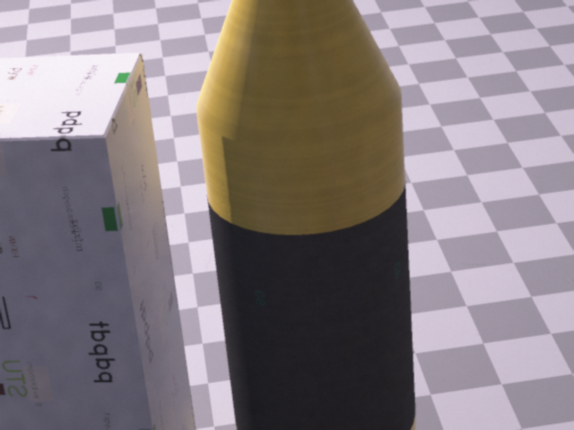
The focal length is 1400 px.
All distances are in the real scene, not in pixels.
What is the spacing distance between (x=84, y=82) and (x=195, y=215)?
0.34 meters

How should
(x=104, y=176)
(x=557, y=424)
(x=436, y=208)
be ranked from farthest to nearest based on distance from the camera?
(x=436, y=208), (x=557, y=424), (x=104, y=176)

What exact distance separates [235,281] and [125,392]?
0.06 m

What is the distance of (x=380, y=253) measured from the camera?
1.695 feet

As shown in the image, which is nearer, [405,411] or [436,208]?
[405,411]

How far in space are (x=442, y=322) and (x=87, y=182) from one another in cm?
29.4

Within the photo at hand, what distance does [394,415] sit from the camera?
557 mm

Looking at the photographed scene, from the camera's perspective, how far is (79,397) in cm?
50.7

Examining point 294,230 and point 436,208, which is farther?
point 436,208

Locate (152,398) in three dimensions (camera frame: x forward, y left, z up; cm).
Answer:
(51.3, 4.9, -6.7)

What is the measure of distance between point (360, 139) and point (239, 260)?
68 millimetres

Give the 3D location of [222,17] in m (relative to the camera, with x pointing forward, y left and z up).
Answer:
(1.095, 0.050, 0.155)

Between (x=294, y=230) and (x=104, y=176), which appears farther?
(x=294, y=230)

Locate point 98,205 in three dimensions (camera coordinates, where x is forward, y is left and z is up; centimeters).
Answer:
(46.5, 6.3, 0.3)

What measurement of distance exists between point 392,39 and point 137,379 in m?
0.58

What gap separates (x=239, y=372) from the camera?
21.71 inches

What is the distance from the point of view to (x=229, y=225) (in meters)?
0.51

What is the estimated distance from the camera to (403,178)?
52.1 cm

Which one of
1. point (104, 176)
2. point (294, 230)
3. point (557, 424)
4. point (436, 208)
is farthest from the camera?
point (436, 208)

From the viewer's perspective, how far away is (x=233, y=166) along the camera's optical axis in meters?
0.50

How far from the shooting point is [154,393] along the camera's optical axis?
51.6 centimetres

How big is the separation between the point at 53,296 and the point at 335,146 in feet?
0.36

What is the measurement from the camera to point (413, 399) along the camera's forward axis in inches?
22.61
